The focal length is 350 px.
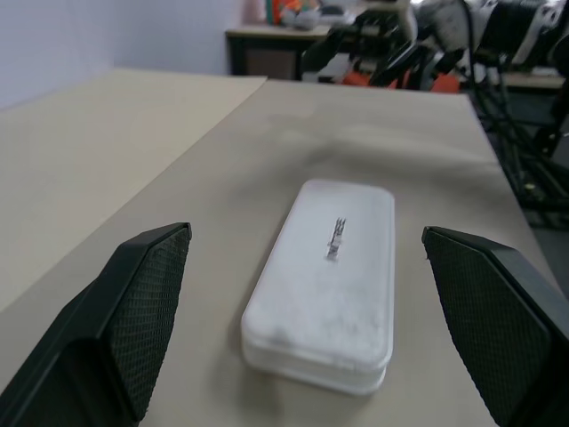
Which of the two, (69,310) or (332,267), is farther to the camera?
(332,267)

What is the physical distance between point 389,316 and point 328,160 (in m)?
0.250

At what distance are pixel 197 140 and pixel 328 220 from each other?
0.859 ft

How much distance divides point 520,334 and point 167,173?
37.5cm

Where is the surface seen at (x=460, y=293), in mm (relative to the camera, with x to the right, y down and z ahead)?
(42, 19, 83)

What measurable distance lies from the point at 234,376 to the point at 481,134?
0.488 m

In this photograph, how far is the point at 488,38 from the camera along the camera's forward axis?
345 millimetres

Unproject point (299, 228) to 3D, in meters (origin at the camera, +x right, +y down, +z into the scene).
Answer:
(0.012, 0.010, 0.267)

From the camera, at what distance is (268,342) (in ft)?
0.609

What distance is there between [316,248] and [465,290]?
0.557 feet

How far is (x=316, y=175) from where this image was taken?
38.4 centimetres

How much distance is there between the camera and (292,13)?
1.208 metres

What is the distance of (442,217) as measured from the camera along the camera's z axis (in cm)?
32.5

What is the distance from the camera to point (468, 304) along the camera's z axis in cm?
7.8

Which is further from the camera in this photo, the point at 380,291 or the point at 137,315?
the point at 380,291

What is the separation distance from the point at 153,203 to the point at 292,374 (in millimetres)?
223

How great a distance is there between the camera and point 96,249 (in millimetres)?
282

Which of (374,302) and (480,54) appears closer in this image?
(374,302)

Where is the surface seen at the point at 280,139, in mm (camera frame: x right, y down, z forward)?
(-4, -103, 474)

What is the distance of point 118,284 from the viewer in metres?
0.065

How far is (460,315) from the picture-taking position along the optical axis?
0.082 m

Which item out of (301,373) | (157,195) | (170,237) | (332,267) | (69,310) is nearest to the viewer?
(69,310)

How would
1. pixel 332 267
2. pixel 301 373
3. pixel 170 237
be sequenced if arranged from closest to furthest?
pixel 170 237 < pixel 301 373 < pixel 332 267
